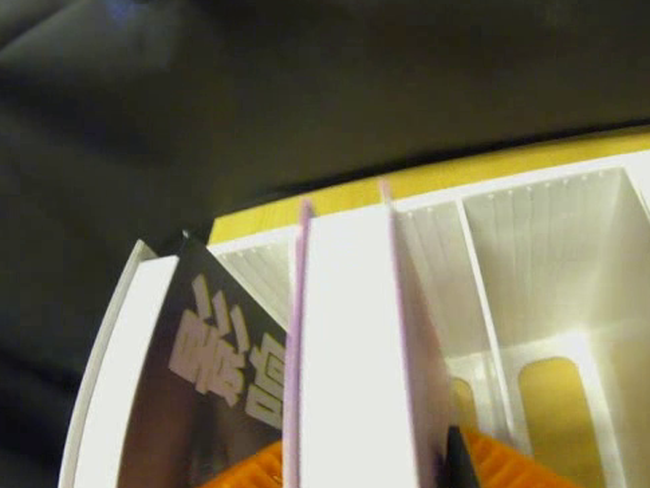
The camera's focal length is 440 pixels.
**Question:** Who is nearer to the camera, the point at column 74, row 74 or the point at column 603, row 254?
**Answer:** The point at column 603, row 254

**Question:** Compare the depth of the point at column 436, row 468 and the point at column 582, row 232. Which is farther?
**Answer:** The point at column 582, row 232

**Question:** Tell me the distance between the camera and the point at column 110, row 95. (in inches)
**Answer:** 13.2 in

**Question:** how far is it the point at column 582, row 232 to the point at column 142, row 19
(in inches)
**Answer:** 14.0 in

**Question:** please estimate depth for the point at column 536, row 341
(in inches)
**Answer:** 11.8 in

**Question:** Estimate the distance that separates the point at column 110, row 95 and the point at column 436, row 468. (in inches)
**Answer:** 15.5 in

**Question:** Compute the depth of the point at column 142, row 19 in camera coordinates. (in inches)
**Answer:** 10.7 in

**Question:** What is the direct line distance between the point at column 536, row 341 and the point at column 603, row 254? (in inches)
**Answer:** 4.5 in

